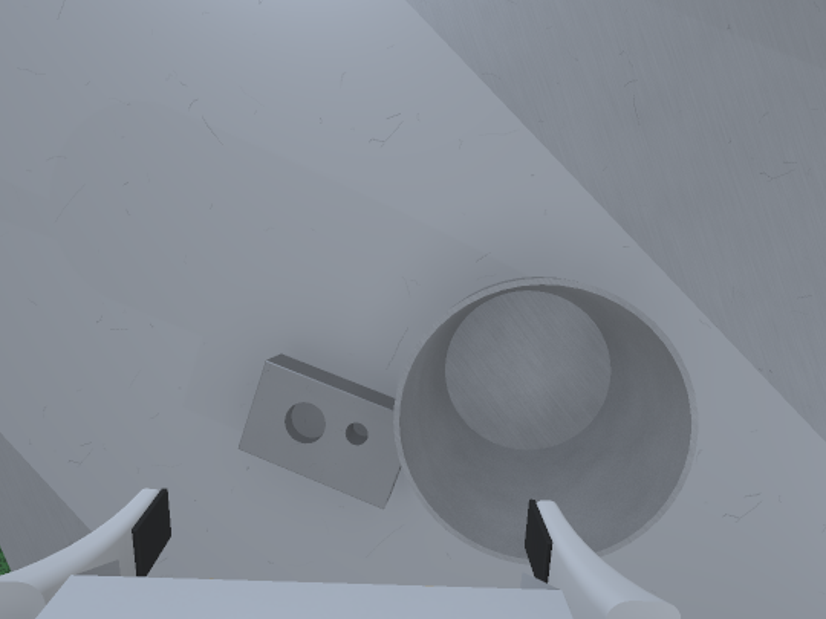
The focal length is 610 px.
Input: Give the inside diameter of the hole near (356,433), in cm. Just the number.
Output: 1.0
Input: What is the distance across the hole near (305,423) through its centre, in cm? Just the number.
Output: 1.8
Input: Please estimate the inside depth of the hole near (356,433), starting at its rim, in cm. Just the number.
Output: 1.4
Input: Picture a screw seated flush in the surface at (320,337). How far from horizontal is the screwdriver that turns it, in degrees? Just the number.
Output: 90
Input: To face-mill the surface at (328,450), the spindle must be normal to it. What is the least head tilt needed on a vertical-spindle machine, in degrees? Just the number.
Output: 0
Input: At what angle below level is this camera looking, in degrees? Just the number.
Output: 81
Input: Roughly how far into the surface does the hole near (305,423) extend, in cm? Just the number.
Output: 0.9
